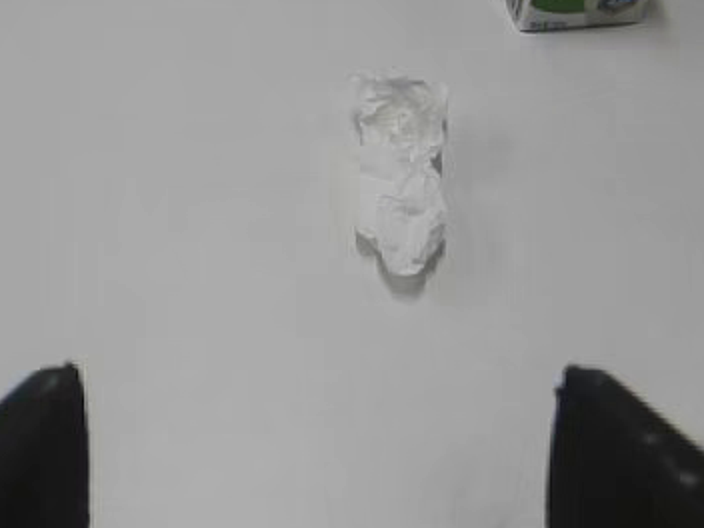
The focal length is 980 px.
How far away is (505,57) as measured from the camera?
48.3cm

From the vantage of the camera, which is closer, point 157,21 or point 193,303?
point 193,303

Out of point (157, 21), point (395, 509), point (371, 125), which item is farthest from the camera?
point (157, 21)

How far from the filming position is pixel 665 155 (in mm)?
454

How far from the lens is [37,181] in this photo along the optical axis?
0.421m

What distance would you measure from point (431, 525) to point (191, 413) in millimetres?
95

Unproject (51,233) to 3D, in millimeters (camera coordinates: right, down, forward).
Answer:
(-126, -13, 406)

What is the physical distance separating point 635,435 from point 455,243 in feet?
1.042

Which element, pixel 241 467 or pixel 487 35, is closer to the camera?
pixel 241 467

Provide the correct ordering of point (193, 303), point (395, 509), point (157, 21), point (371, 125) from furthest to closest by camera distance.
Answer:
point (157, 21) > point (371, 125) > point (193, 303) > point (395, 509)

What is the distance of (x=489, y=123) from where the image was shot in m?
0.457

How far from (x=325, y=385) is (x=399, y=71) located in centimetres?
17.2

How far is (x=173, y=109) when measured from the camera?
1.475 feet

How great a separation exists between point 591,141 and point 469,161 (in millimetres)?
59

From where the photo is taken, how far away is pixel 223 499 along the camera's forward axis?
350mm

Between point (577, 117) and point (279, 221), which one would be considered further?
point (577, 117)

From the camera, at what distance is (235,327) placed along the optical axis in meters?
0.388

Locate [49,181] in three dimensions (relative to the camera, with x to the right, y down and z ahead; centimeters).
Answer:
(-13.2, -3.6, 42.1)

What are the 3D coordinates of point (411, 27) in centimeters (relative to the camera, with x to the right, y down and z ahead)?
(3.0, -12.0, 49.2)

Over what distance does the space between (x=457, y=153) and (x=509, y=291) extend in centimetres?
7.4

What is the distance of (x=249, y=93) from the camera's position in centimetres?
45.9

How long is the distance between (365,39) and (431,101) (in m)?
0.074

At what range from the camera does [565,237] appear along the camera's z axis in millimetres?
424
